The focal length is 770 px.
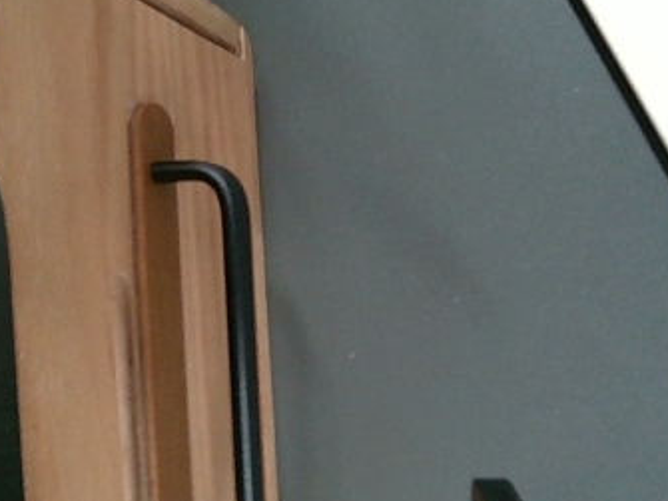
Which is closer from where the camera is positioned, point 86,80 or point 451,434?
point 86,80

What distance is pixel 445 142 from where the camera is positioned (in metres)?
0.37

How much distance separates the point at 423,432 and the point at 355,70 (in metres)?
0.18

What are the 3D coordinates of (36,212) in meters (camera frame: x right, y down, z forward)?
(-0.078, -0.010, 0.198)

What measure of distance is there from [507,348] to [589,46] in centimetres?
14.5

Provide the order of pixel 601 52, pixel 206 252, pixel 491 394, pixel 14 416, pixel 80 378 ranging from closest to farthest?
1. pixel 14 416
2. pixel 80 378
3. pixel 206 252
4. pixel 601 52
5. pixel 491 394

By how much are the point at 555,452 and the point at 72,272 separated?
0.841ft

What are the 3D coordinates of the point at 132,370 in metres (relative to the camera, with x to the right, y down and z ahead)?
(-0.065, 0.038, 0.245)

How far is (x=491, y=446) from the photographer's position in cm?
38.1

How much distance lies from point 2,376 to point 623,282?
0.30m

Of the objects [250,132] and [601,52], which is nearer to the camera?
[601,52]

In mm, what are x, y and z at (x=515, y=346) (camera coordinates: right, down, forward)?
(86, 46, 375)

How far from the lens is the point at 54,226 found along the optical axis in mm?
206

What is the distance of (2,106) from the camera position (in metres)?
0.19

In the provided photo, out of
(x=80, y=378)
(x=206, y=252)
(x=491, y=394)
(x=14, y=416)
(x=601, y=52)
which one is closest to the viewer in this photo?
(x=14, y=416)

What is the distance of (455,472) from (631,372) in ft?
0.32

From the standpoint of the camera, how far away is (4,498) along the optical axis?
13.1cm

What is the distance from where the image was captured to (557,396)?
37.2 cm

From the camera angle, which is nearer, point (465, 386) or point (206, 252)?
point (206, 252)

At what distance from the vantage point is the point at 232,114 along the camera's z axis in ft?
1.16

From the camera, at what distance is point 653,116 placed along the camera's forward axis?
1.139 ft

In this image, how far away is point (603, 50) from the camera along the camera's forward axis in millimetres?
355

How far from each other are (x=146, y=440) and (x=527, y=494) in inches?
8.18
